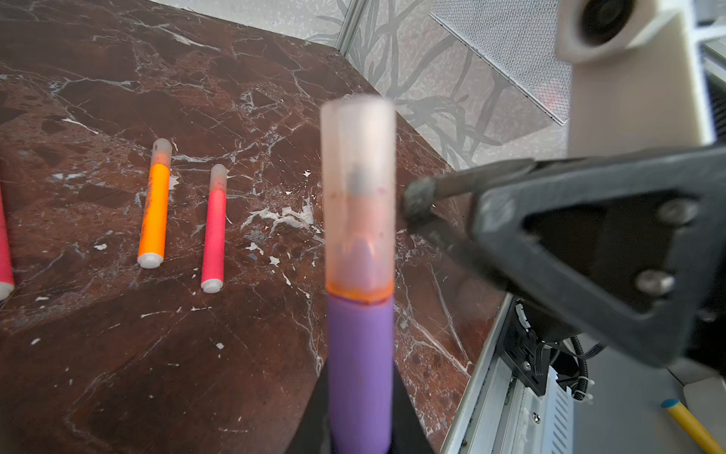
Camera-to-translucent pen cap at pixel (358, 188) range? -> 0.047 metres
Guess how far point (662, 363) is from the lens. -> 0.078 metres
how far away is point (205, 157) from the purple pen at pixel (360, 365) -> 0.311 metres
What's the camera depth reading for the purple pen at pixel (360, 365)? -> 0.051 metres
